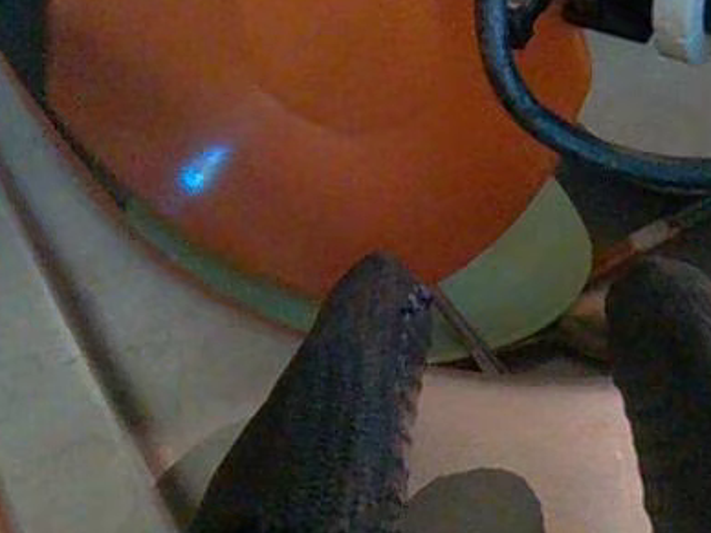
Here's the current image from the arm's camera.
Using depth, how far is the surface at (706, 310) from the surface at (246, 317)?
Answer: around 3.4 inches
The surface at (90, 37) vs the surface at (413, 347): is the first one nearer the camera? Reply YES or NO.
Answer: NO
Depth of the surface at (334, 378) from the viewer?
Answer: around 2.9 inches
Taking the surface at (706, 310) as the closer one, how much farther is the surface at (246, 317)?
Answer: around 2.5 inches
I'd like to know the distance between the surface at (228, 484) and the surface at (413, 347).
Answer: around 1.0 inches
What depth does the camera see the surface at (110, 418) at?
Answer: around 4.8 inches
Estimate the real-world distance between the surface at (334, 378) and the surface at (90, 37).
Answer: around 10.4 inches
